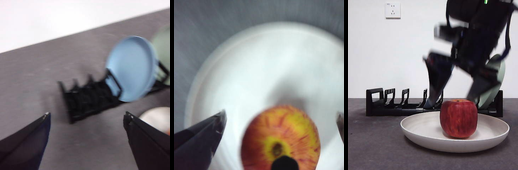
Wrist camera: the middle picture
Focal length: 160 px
Q: Specify the displacement of the fingertips to the apple at (281,140), resolved along the gripper's left-right, up-down and forward-back axes. Report lengths in centimeters. Answer in a sentence.
A: The move that takes the tool tip to the apple at (281,140), in its own frame, is 0 centimeters to the left, 1 centimeter down and 2 centimeters back.
